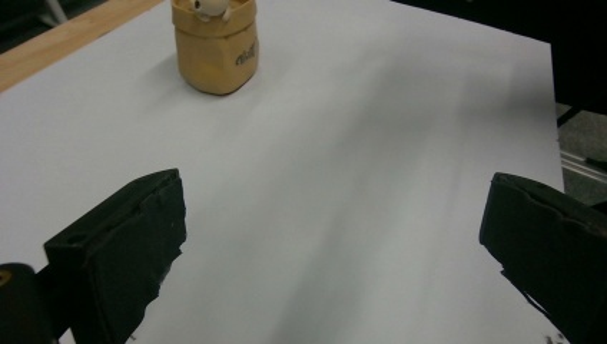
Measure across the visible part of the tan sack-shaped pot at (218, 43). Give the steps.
Real size: about 7.6 cm
Edge pixels: (176, 47), (258, 47)
Apparent size = 258 - 176 = 82 px
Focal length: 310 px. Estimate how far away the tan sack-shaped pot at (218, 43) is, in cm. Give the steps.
Depth = focal length * real size / apparent size = 310 * 7.6 / 82 = 28.7 cm
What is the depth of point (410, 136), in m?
0.29
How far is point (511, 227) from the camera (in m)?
0.08
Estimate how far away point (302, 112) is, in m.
0.30
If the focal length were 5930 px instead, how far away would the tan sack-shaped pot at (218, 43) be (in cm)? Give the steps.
Depth = focal length * real size / apparent size = 5930 * 7.6 / 82 = 549.6 cm
